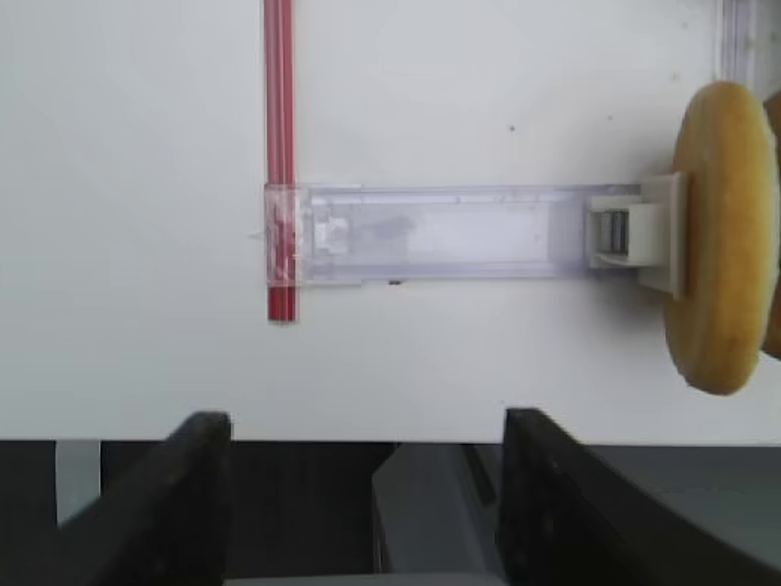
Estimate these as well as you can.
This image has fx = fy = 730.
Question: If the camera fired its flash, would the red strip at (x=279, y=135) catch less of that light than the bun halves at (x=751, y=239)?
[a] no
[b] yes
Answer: [b] yes

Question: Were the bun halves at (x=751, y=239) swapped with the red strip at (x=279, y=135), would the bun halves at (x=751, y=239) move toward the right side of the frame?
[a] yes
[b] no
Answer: [b] no

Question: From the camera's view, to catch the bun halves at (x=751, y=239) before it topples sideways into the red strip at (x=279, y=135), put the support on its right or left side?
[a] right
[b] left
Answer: [b] left

